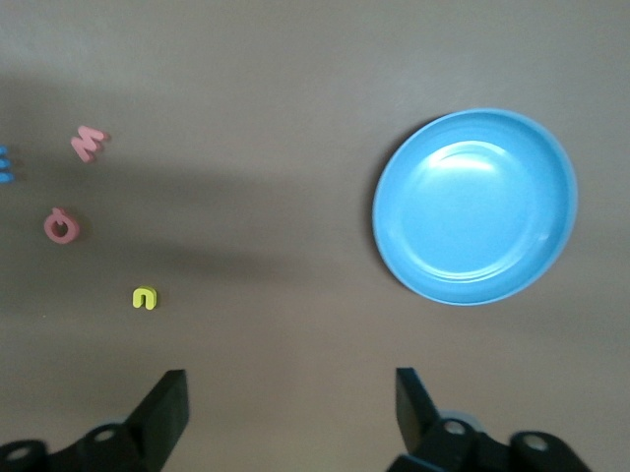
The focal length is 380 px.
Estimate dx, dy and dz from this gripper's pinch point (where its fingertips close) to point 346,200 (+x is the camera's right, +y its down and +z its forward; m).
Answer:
(0.041, -0.099, 0.234)

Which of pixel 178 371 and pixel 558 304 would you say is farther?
pixel 558 304

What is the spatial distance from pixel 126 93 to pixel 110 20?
0.07m

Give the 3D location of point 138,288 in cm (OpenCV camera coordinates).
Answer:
(-19.9, 5.7, 42.2)

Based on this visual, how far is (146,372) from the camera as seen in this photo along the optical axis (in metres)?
0.45

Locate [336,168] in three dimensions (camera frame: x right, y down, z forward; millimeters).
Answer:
(19, -70, 390)

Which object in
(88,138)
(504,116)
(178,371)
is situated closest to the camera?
(178,371)

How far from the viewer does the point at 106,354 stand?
1.455ft

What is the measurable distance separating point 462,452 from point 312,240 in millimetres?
319

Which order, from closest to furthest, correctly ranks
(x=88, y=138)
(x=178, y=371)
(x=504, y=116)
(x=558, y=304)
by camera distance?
(x=178, y=371), (x=504, y=116), (x=88, y=138), (x=558, y=304)

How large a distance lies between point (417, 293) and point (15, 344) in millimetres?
469

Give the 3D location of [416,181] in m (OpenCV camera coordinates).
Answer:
(0.101, -0.057, 0.386)

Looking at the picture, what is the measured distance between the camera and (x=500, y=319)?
1.406ft

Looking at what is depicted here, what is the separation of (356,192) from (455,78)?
146 mm

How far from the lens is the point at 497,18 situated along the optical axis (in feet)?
1.17

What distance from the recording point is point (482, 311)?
0.43 m

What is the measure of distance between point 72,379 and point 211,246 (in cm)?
24.4

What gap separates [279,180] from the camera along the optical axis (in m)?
0.39

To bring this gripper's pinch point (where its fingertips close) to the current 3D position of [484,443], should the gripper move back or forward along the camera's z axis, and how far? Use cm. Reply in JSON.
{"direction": "back", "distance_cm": 5.9}

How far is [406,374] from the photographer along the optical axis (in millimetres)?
142

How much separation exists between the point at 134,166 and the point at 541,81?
41.7 cm

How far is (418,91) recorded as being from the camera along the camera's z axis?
1.220 feet

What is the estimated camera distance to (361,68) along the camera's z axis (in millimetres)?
367

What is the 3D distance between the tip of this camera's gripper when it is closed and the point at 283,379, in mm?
306

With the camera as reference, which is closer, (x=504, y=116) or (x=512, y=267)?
(x=504, y=116)

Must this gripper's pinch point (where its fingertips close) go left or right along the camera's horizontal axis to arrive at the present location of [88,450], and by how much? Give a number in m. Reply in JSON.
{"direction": "left", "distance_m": 0.049}

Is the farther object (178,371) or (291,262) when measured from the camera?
(291,262)
